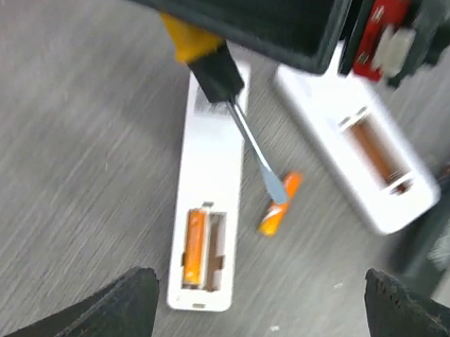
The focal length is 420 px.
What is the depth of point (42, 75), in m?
0.248
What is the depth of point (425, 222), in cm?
27.0
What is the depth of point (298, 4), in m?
0.101
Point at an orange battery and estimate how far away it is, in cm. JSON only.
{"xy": [275, 214], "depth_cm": 25.6}
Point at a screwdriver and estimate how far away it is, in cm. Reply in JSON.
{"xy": [202, 50], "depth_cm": 12.5}
